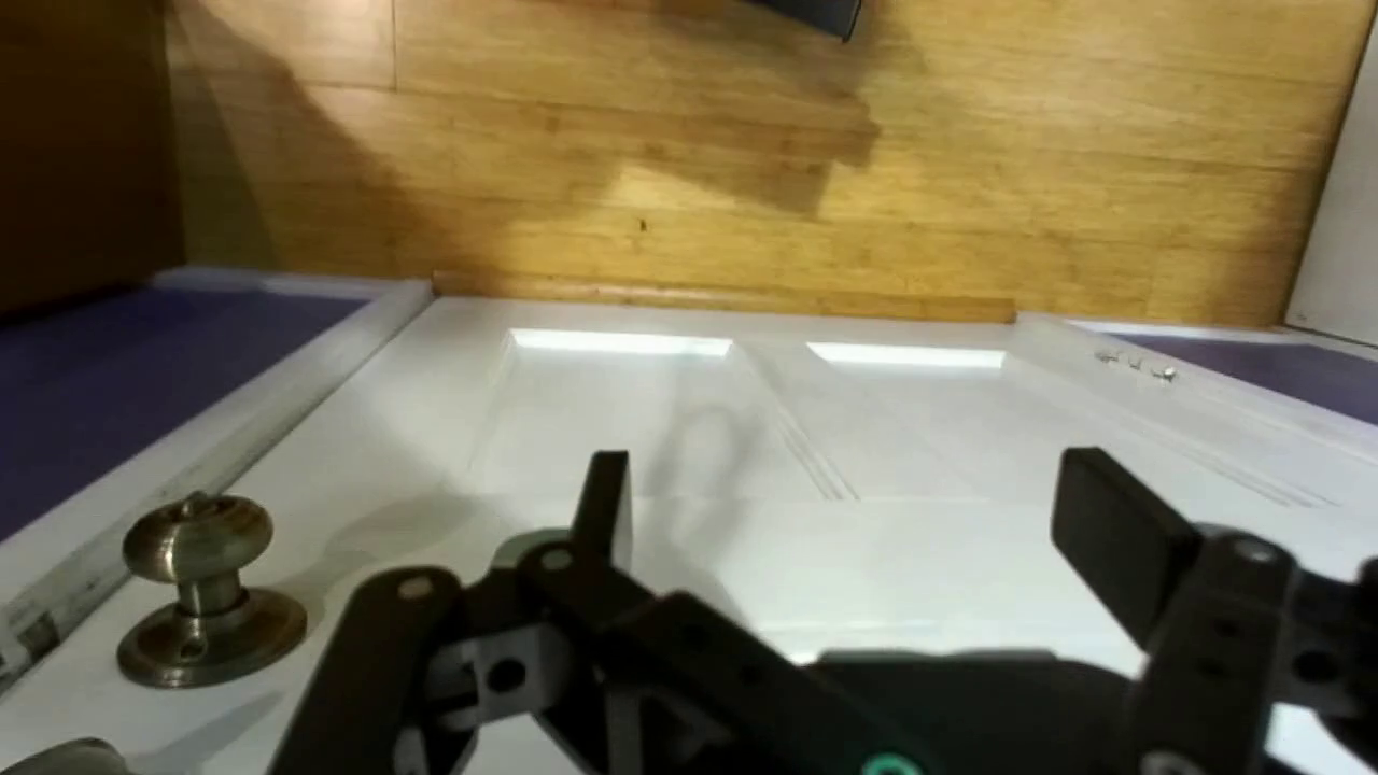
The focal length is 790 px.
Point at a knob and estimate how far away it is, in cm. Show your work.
Pixel: (212, 595)
Edges: (162, 506), (227, 680)
Apparent size = √((227 − 162)² + (680 − 506)²) = 186 px
Physical size ≈ 7.5 cm
Distance = focal length × physical size ÷ apparent size = 790 × 7.5 ÷ 186 = 31.9 cm
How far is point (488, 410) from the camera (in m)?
0.703
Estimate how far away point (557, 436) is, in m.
0.669
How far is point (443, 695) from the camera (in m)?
0.104
